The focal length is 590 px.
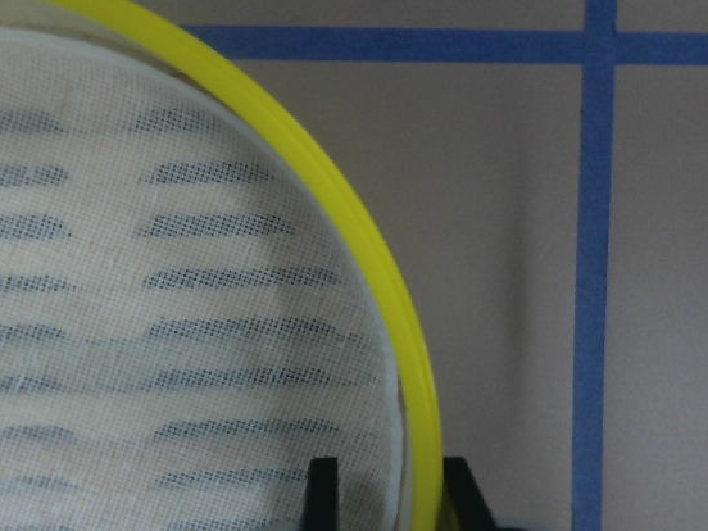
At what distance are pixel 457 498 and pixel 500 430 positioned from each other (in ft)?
0.19

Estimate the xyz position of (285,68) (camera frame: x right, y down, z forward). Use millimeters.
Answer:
(-20, -58, 176)

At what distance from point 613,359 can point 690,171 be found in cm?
6.2

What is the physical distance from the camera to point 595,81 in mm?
179

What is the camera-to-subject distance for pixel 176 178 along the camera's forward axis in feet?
0.52

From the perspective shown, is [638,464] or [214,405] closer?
[214,405]

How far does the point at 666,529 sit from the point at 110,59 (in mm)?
215

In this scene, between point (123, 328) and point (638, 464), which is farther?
point (638, 464)

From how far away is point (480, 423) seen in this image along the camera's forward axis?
185 millimetres

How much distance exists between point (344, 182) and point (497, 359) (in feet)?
0.28

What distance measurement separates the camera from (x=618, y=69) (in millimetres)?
179

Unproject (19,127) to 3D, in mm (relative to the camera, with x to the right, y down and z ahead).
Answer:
(-87, -36, 153)

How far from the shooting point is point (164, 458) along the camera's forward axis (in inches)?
6.40

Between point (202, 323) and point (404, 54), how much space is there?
98mm

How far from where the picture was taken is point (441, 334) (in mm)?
183

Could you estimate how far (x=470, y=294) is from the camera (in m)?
0.18

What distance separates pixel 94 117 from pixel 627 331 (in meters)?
0.17

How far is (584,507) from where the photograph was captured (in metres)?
0.19

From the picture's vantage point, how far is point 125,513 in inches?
6.41

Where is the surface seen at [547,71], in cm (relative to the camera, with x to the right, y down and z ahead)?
(5.8, -5.8, 17.8)
